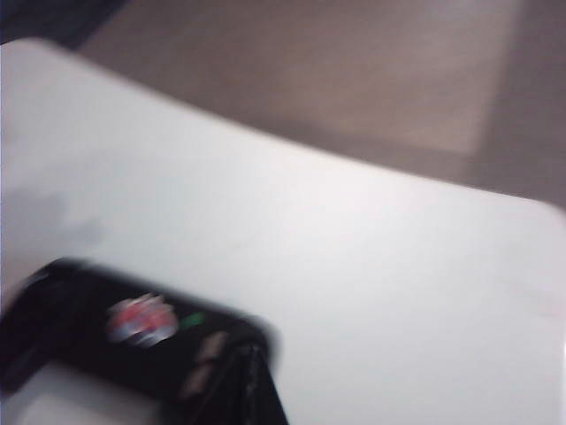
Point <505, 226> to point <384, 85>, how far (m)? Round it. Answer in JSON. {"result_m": 1.24}
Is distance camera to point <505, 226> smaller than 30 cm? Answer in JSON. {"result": false}
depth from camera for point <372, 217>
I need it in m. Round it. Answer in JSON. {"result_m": 0.40}
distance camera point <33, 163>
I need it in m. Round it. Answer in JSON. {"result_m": 0.44}
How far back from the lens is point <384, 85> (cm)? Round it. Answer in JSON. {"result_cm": 152}
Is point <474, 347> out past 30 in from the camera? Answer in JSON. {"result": false}
